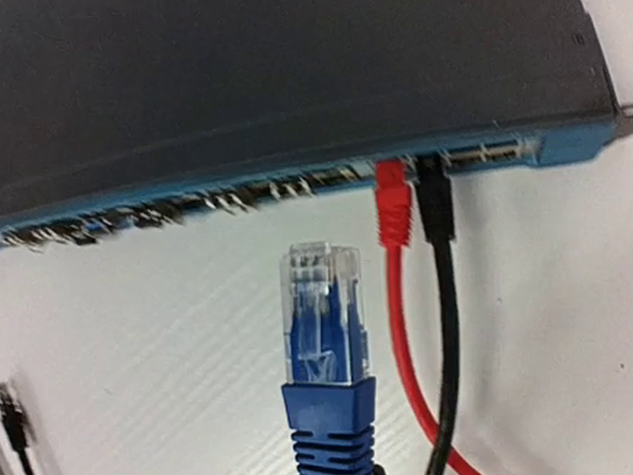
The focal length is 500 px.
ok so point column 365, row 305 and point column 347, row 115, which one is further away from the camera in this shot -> point column 365, row 305
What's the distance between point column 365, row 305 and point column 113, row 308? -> 133 millimeters
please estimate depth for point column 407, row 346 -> 178 millimeters
